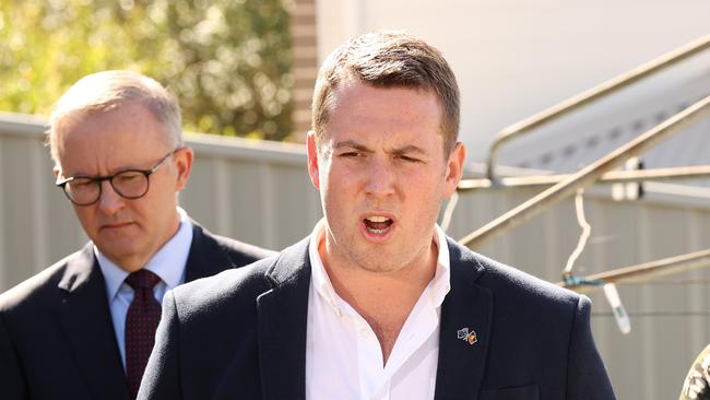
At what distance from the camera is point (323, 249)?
217 inches

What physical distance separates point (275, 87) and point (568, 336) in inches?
1242

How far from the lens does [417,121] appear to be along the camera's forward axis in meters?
5.06

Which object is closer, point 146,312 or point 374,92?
point 374,92

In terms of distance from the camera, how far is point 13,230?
43.0 ft

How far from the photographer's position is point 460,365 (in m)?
5.15

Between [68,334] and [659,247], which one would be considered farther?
[659,247]

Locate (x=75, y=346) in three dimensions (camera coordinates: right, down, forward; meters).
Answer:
(-0.69, 0.36, 7.02)

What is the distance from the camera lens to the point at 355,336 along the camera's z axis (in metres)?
5.24

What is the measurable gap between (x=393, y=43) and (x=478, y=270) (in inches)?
21.1

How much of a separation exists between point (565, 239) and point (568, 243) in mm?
26

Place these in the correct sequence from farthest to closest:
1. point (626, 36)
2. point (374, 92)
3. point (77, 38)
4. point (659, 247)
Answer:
1. point (77, 38)
2. point (626, 36)
3. point (659, 247)
4. point (374, 92)

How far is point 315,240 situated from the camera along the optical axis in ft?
18.1

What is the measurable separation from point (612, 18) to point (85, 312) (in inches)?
499

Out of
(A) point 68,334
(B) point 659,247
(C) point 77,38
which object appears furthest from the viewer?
(C) point 77,38

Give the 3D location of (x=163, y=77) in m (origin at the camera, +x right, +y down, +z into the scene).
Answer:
(-2.33, -1.49, 34.41)

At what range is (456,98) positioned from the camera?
17.2 feet

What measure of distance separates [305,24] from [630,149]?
633 inches

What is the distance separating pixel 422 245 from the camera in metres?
5.18

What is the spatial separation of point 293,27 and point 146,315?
1700 centimetres

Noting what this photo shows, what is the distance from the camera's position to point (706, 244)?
42.0ft

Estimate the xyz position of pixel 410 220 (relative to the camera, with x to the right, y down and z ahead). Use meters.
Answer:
(0.10, 0.04, 5.07)

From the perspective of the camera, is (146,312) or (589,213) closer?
(146,312)
